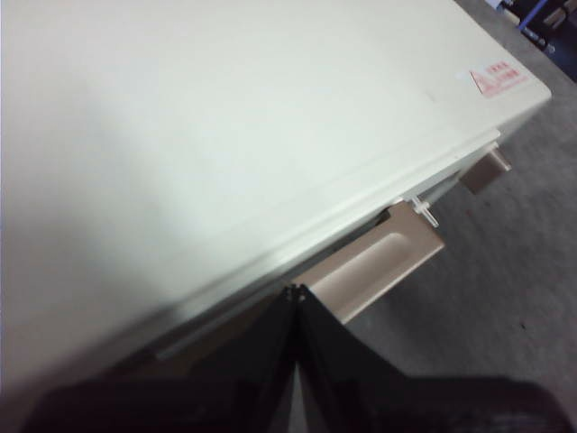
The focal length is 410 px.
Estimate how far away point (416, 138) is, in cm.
18.3
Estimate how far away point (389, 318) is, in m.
0.366
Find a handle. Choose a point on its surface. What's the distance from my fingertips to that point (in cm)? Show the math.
Where the fingertips would meet: at (295, 299), depth ≈ 13.3 cm
Handle: at (379, 261), depth ≈ 15.5 cm
Forward = object depth − fingertip depth = 15.5 − 13.3 = 2.2 cm
Right of the fingertips ≈ 3.2 cm
Down from the fingertips ≈ -1.0 cm
Straight-line distance = √(forward² + right² + down²) = √(2.2² + 3.2² + (-1.0)²) = 4.0 cm
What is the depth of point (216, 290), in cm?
12.4
